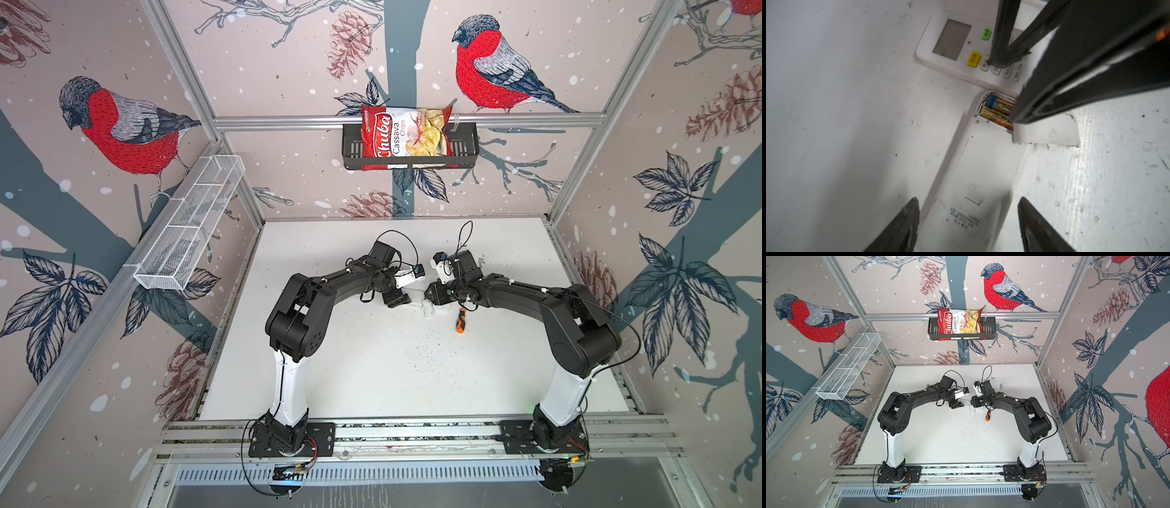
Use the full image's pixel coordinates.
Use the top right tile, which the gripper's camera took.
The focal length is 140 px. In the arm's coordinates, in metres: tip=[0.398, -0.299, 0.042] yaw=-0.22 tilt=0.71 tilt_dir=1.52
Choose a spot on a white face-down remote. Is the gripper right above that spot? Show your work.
White face-down remote: at (976, 166)
Going straight down, the gripper lands at: (968, 199)
Offset right in the picture ≈ 0.006 m
Offset up in the picture ≈ 0.022 m
Picture right, in the arm's axes = (cos(yaw), sin(yaw)) = (cos(-0.22), sin(-0.22)) = (0.976, -0.218)
Picture up, in the arm's axes = (-sin(yaw), cos(yaw)) = (0.218, 0.976)
Move = offset right * picture right + offset up * picture up = 0.006 * (0.976, -0.218) + 0.022 * (0.218, 0.976) = (0.011, 0.020) m
Goal = tip + move = (0.398, -0.299) + (0.011, 0.020) = (0.409, -0.279) m
Distance to move = sqrt(0.011^2 + 0.020^2) = 0.023 m
Lined up (within 0.02 m)? 0.023 >= 0.02, so no
